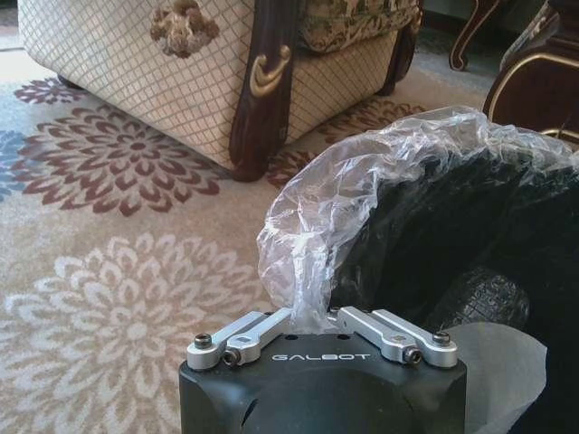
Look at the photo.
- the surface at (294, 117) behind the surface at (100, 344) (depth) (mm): 379
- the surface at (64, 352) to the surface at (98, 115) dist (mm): 779
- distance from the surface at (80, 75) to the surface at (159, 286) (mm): 732
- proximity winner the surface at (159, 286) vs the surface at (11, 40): surface at (159, 286)
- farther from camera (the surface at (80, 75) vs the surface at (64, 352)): surface at (80, 75)
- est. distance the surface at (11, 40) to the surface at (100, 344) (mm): 1535
